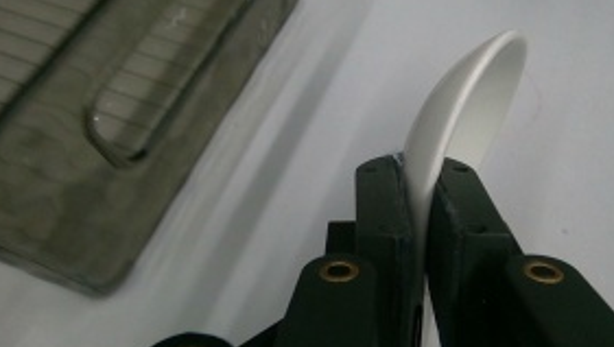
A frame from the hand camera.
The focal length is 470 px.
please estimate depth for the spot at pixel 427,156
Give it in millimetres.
92

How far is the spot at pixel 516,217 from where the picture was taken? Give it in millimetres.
156

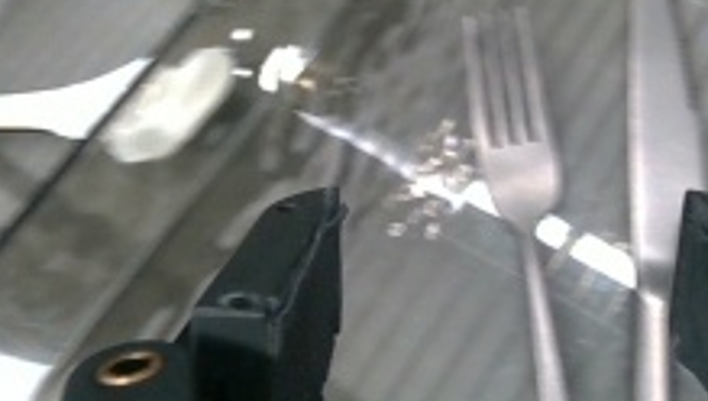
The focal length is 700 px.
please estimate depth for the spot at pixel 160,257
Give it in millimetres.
168

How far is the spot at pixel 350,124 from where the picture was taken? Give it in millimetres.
229

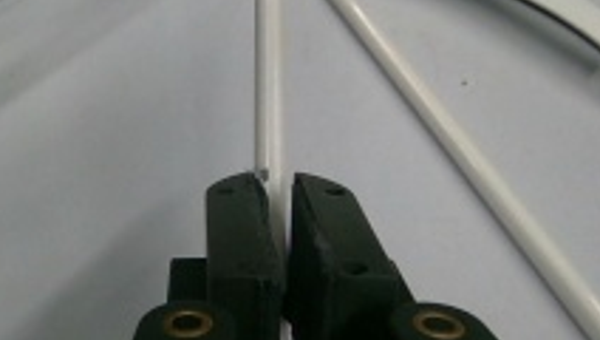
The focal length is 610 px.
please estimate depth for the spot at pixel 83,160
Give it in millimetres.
144

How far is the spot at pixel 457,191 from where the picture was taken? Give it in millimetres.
163

